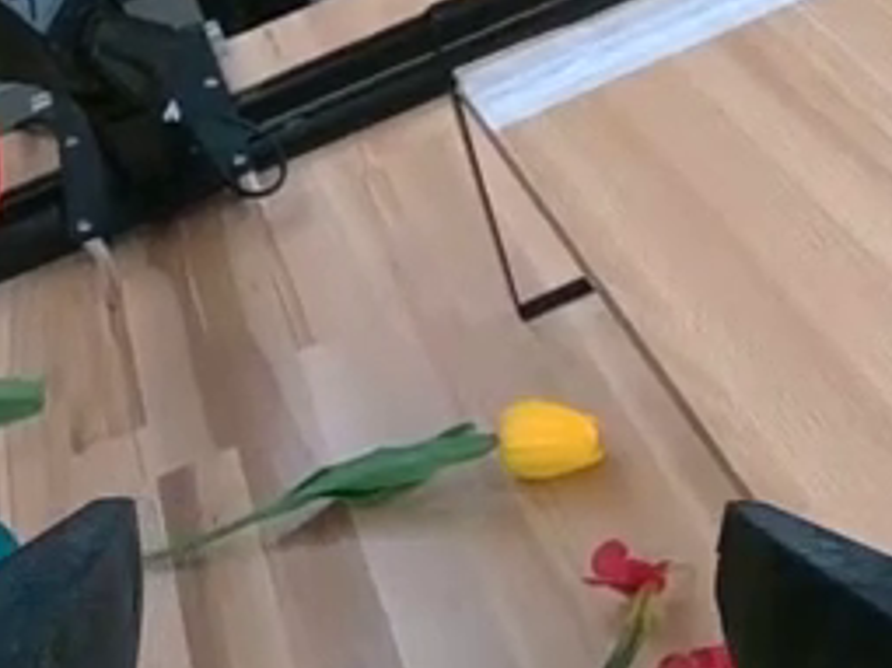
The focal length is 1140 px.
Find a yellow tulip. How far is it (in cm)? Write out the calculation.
Location: (547, 435)
Opposite edges: (503, 444), (596, 429)
Span in the image = √((596 − 503)² + (444 − 429)²) = 94 px
Physical span ≈ 4.1 cm
Distance from the camera = focal length × physical span ÷ span in the image = 1140 × 4.1 ÷ 94 = 49.7 cm
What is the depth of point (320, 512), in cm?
53.7
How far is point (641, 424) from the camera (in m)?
0.515
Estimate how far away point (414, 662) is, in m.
0.467
